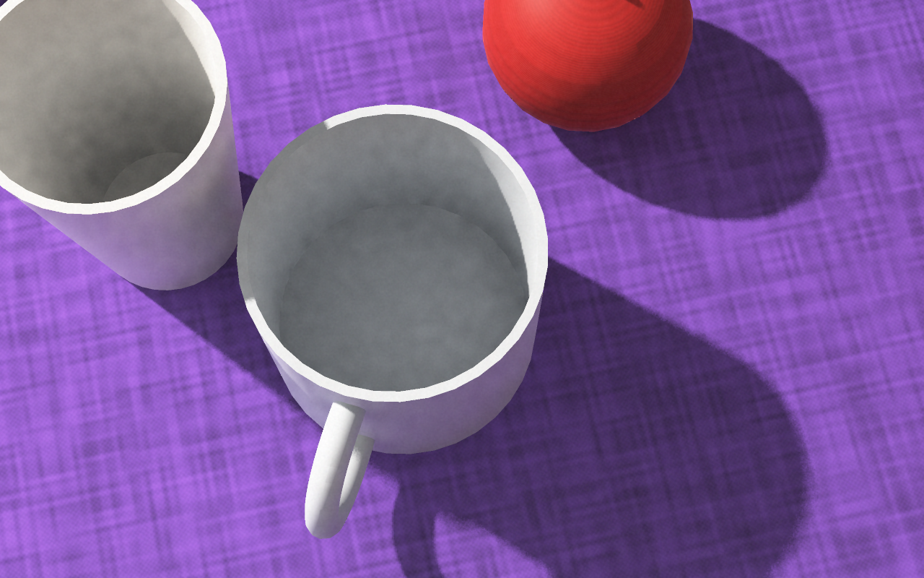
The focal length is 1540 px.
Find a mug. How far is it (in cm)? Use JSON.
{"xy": [392, 286], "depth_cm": 52.6}
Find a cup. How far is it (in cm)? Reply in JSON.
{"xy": [122, 133], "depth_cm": 51.9}
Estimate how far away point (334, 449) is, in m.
0.439
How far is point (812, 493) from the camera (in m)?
0.510
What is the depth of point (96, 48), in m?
0.471
